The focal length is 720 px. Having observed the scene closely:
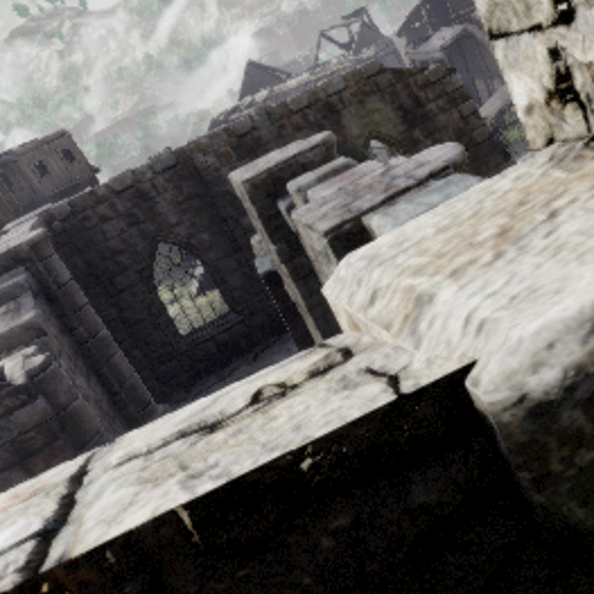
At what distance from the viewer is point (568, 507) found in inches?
38.9

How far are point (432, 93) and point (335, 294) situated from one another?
2108cm

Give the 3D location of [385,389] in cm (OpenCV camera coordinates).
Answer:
(13, 13, 101)

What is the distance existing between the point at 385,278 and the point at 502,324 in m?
0.41

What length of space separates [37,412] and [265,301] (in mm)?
11441

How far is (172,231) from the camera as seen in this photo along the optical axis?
2072 cm

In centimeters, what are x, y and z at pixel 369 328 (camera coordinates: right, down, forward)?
(14, 6, 136)

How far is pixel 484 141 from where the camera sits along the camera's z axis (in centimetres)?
2195

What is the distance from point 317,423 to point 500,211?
628 millimetres

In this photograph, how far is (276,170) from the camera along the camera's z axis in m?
10.5

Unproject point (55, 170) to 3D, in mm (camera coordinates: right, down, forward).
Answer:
(-14258, -7905, 46928)

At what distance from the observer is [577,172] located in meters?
1.37

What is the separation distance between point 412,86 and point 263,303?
782 centimetres

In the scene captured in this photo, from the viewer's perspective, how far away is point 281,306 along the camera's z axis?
580 inches

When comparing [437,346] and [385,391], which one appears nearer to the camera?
[385,391]

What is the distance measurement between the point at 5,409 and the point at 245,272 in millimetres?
11275

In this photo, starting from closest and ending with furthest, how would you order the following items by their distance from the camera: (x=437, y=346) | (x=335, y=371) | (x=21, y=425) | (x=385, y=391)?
(x=385, y=391) < (x=437, y=346) < (x=335, y=371) < (x=21, y=425)

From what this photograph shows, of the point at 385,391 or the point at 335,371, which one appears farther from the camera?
the point at 335,371

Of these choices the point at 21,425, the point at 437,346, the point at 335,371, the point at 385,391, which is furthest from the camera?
the point at 21,425

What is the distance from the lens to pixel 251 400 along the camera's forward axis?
1.27 meters

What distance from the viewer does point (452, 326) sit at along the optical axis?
1.07 meters

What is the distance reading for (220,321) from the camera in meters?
21.8
